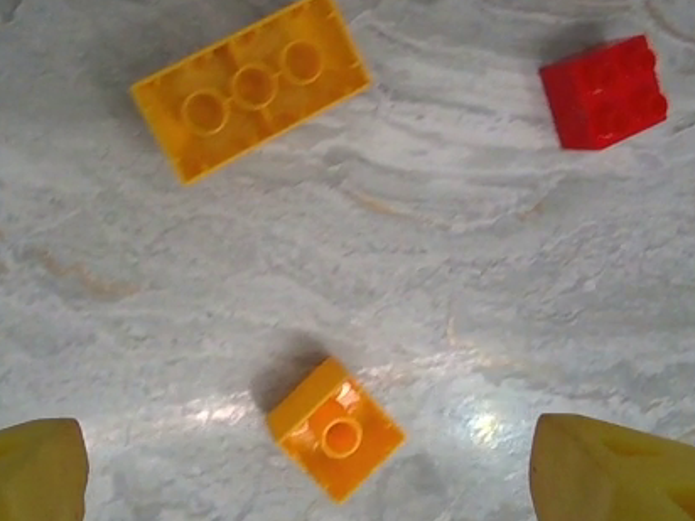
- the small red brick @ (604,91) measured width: 4 cm.
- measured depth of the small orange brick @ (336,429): 21 cm.
